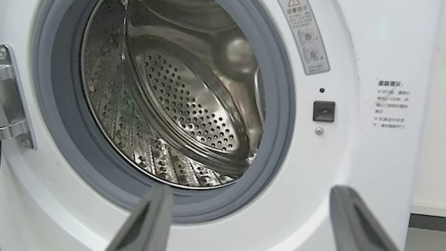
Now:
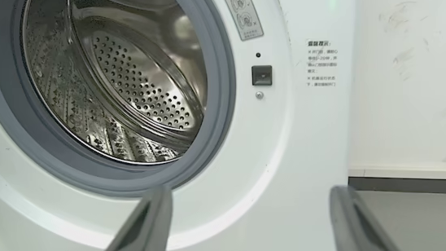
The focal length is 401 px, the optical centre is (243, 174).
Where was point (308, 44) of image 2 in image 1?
[379, 83]
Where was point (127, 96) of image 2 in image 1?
[173, 114]
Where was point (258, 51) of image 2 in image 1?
[322, 86]
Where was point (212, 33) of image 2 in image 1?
[275, 65]
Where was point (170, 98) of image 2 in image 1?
[216, 119]
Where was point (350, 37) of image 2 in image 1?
[424, 80]
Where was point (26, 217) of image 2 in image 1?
[68, 233]
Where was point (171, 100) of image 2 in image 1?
[216, 121]
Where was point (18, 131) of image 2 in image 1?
[69, 147]
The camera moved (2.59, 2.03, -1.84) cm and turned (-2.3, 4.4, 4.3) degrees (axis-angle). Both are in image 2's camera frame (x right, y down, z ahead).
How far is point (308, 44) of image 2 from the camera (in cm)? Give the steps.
In image 1: (379, 83)
Lens distortion: small
Without the rotation = (379, 83) rotated by (2.3, -4.4, -4.3) degrees = (339, 59)
Shift in x = 339 - 308 = 31 px
Pixels from centre = 339 - 243 = 96 px
Depth = (focal length * move right - pixels from centre * move ahead) / shift = (401 * 2.59 - 96 * (-1.84)) / 31 = (1038.59 - (-176.64)) / 31 = 1215.23 / 31 = 39.2 cm
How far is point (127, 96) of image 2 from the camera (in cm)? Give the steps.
In image 1: (173, 114)
Lens distortion: small
Without the rotation = (173, 114) rotated by (2.3, -4.4, -4.3) degrees = (135, 103)
Shift in x = 135 - 127 = 8 px, too small to triangulate
Estimated depth ≈ 89.1 cm
